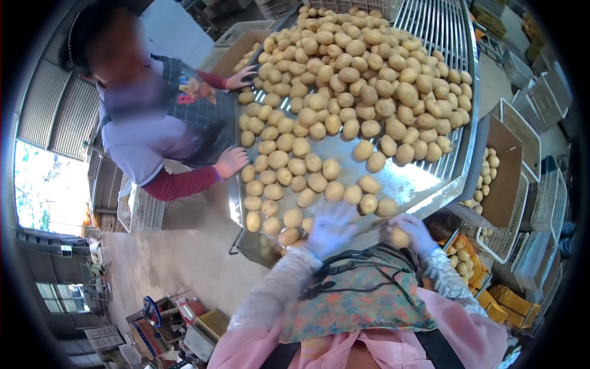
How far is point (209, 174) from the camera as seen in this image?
0.626 m

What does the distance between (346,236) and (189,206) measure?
1440mm

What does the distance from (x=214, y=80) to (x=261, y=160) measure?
1.412 ft

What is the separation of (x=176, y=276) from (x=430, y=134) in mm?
2470

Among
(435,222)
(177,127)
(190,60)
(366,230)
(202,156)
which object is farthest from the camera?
(190,60)

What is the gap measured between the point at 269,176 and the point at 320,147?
7.90 inches

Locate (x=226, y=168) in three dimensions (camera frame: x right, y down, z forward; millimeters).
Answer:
(-248, -40, 651)

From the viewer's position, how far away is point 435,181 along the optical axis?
0.497 meters

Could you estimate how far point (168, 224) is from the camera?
1287 millimetres

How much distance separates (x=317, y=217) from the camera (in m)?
0.523

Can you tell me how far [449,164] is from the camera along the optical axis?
1.587ft

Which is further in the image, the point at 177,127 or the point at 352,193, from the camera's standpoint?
the point at 352,193

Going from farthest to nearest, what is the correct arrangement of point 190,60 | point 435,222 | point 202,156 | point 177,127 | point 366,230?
1. point 190,60
2. point 435,222
3. point 202,156
4. point 366,230
5. point 177,127

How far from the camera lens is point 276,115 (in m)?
0.674

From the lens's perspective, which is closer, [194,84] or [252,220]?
[194,84]

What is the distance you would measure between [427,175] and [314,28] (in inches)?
27.99

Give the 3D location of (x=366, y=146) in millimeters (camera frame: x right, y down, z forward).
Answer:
(214, -100, 536)

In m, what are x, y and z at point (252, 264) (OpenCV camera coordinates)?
(-0.343, 0.684, 1.390)

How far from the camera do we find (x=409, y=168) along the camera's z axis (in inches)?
21.33

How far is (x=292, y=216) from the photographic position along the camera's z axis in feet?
1.965

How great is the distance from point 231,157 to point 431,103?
69.0cm

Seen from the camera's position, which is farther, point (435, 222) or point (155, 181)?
point (435, 222)

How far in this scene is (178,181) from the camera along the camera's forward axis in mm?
513
